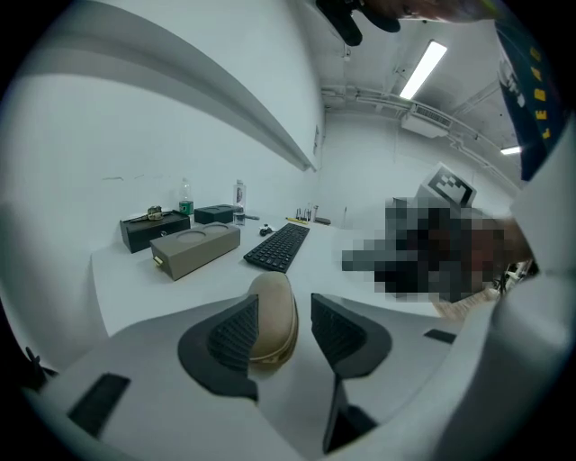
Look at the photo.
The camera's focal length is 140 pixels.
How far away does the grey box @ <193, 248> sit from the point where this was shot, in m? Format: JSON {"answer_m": 0.28}
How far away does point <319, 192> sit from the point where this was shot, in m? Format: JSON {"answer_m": 3.11}
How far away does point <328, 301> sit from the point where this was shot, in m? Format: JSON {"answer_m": 0.09}
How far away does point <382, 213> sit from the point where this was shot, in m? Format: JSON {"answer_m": 2.74}
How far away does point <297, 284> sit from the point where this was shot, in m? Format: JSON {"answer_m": 0.31}
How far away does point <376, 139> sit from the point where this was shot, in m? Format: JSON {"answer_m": 2.37}
